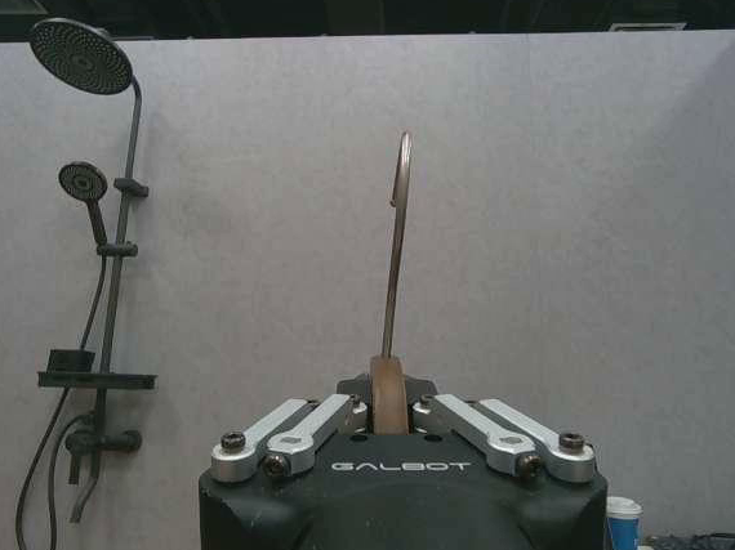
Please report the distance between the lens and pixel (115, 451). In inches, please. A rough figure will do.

about 53 in

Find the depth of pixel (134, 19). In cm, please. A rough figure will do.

about 384 cm

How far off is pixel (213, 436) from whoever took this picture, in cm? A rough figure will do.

about 137 cm

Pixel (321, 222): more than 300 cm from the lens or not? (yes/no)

no

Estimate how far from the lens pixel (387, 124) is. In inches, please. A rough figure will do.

about 60 in

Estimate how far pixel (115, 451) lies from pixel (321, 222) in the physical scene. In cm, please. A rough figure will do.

about 85 cm

